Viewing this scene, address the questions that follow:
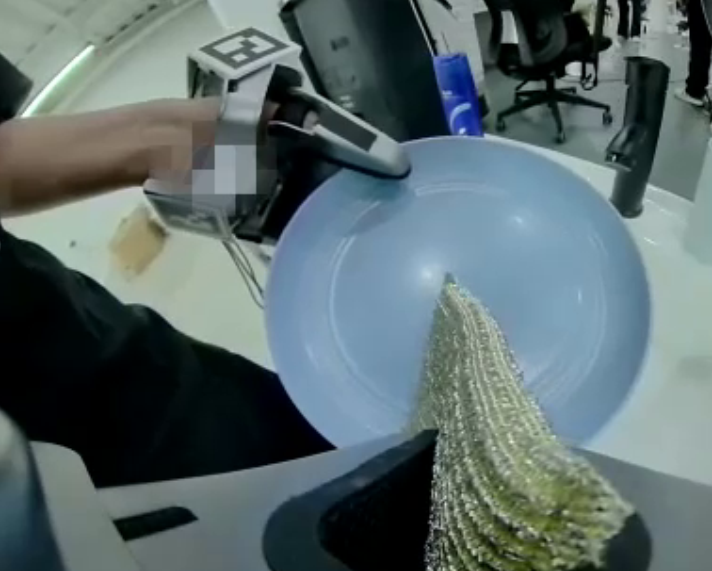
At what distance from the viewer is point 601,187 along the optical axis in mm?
274

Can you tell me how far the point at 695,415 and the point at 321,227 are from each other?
1.128ft

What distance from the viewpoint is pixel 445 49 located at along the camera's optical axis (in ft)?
3.734

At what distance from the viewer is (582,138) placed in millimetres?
1036

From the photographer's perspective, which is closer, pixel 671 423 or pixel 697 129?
pixel 671 423

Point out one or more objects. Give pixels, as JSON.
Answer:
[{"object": "greenish-gold mesh scrubber", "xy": [494, 447]}]

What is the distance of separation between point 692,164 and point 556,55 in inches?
32.89

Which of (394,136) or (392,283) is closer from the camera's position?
(392,283)

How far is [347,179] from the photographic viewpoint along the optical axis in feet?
0.737

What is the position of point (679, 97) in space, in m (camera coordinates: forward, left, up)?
(0.871, -1.963, 1.362)

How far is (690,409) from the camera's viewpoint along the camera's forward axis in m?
0.110

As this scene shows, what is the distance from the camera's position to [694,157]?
65.2 cm

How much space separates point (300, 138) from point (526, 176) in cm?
17.9

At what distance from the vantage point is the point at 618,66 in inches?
52.96

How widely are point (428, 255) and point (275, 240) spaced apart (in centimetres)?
12.4

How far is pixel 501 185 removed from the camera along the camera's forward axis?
212 millimetres

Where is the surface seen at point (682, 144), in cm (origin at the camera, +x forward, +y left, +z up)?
(72.0, -154.3, 78.4)

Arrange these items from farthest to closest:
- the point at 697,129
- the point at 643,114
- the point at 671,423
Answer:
the point at 697,129
the point at 643,114
the point at 671,423
